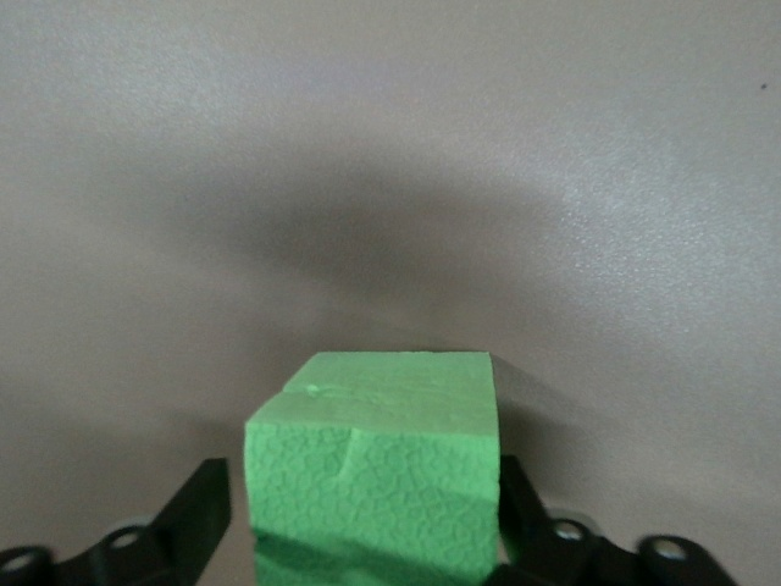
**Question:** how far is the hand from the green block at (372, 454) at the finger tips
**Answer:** About 6.7 cm.

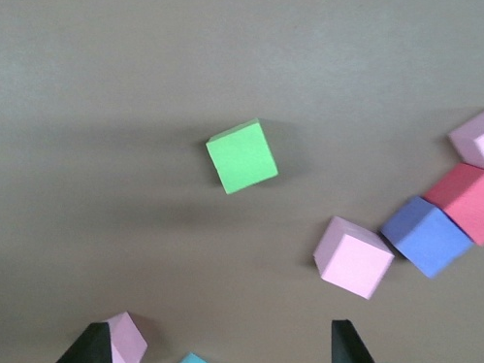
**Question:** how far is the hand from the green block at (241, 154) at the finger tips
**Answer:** About 25.3 cm.

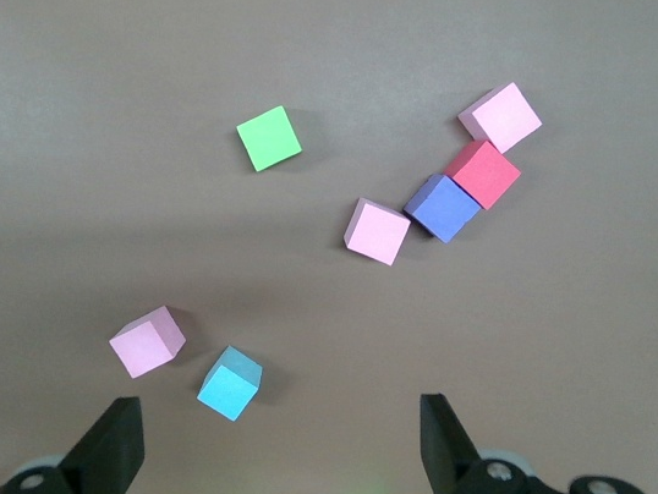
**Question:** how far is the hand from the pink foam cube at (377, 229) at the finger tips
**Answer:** About 42.3 cm.

